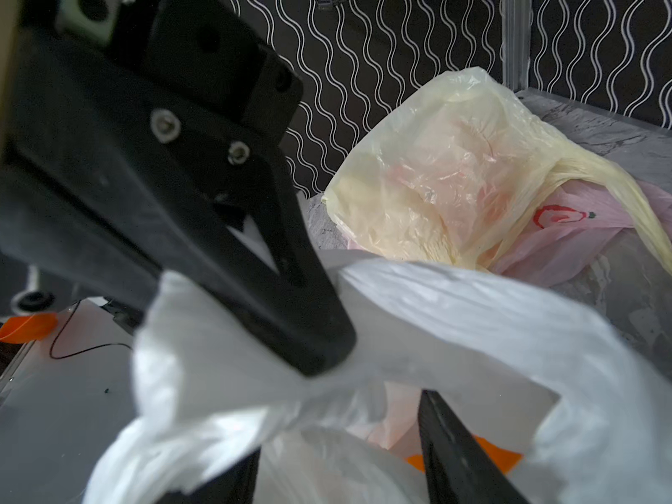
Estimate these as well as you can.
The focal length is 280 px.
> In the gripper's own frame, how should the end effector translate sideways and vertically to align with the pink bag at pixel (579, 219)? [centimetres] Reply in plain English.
You'd move 28.6 cm to the right and 3.7 cm down.
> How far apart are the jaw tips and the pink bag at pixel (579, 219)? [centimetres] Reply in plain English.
The fingertips are 38.8 cm from the pink bag.
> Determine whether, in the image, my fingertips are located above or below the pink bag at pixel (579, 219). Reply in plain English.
In the image, the fingertips are below the pink bag at pixel (579, 219).
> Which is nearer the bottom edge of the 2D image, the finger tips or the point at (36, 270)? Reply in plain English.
The finger tips are closer to the bottom edge than the point at (36, 270).
